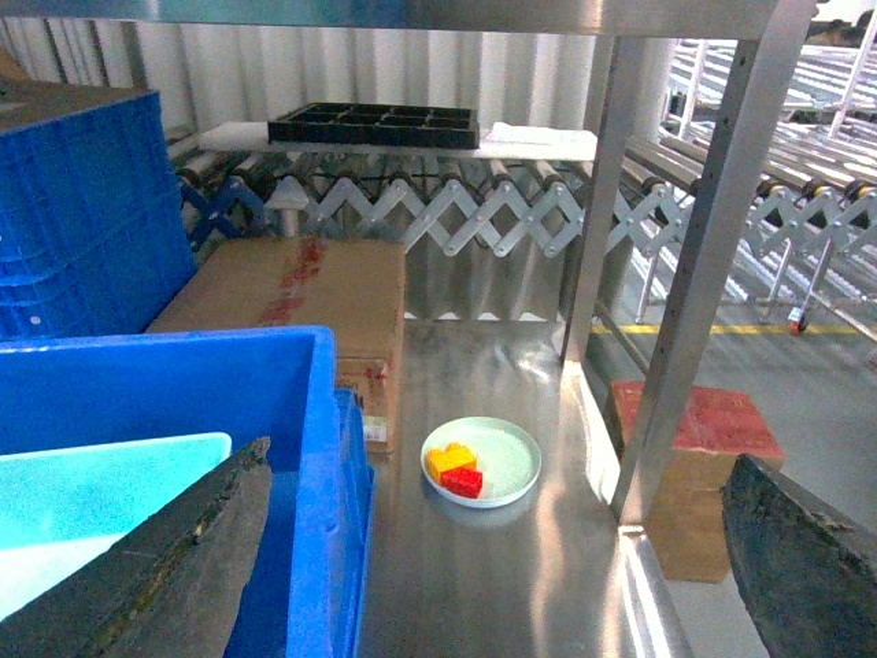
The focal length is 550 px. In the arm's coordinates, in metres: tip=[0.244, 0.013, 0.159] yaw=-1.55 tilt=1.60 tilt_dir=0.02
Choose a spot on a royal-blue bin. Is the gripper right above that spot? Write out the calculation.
Royal-blue bin: pixel (315, 531)
Where the gripper would land: below the picture
Gap right in the picture ≈ -0.084 m
Gap up in the picture ≈ 0.142 m
Picture right, in the arm's axes = (cos(yaw), sin(yaw)) = (cos(-1.55), sin(-1.55)) = (0.021, -1.000)
Picture up, in the arm's axes = (-sin(yaw), cos(yaw)) = (1.000, 0.021)
Move = gap right × picture right + gap up × picture up = -0.084 × (0.021, -1.000) + 0.142 × (1.000, 0.021) = (0.140, 0.087) m
New position = tip + move = (0.244, 0.013) + (0.140, 0.087) = (0.384, 0.100) m
Distance to move = √(0.140² + 0.087²) = 0.165 m
Lined up (within 0.02 m)? 0.165 ≥ 0.02, so no
